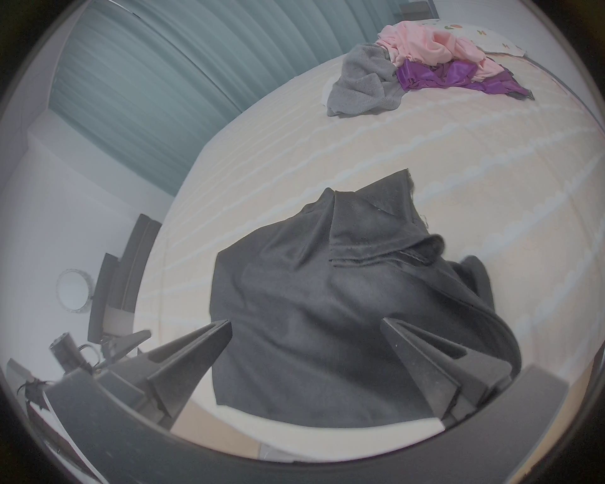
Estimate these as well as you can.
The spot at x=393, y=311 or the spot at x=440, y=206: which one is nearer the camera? The spot at x=393, y=311 is closest.
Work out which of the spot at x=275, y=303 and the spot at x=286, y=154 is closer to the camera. The spot at x=275, y=303 is closer to the camera.
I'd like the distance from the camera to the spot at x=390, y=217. I'd say 13.1 cm.
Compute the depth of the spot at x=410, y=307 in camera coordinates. 10.2 cm, roughly.
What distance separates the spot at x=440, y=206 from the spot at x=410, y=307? My estimate is 10.2 cm.
